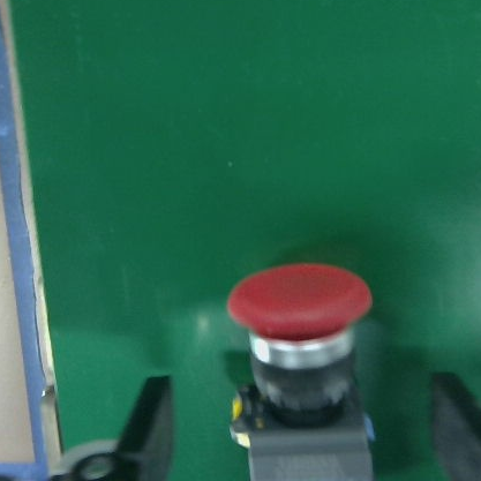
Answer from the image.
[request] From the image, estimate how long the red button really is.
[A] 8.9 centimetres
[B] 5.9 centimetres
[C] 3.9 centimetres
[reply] [C] 3.9 centimetres
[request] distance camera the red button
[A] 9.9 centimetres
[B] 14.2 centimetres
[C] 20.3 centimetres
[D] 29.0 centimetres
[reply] [B] 14.2 centimetres
